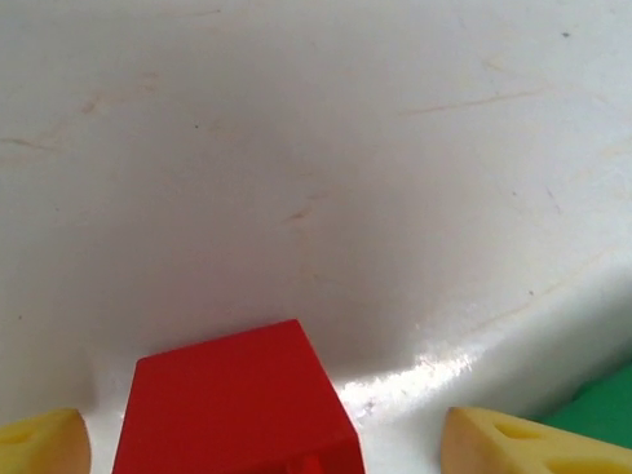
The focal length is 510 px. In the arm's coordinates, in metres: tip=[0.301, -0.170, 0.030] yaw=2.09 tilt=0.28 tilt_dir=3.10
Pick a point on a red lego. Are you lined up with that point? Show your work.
Red lego: at (229, 434)
Where the gripper would land: (263, 434)
Error right in the image ≈ -0.008 m
Error up in the image ≈ 0.013 m
Image right, in the arm's axes = (cos(yaw), sin(yaw)) = (cos(2.09), sin(2.09)) = (-0.496, 0.868)
Image up, in the arm's axes = (-sin(yaw), cos(yaw)) = (-0.868, -0.496)
Move = error right * image right + error up * image up = -0.008 * (-0.496, 0.868) + 0.013 * (-0.868, -0.496) = (-0.007, -0.013) m
New position = tip + move = (0.301, -0.170) + (-0.007, -0.013) = (0.294, -0.183) m
Distance to move = sqrt((-0.007)^2 + (-0.013)^2) = 0.015 m
Lined up (within 0.02 m)? 0.015 < 0.02, so yes
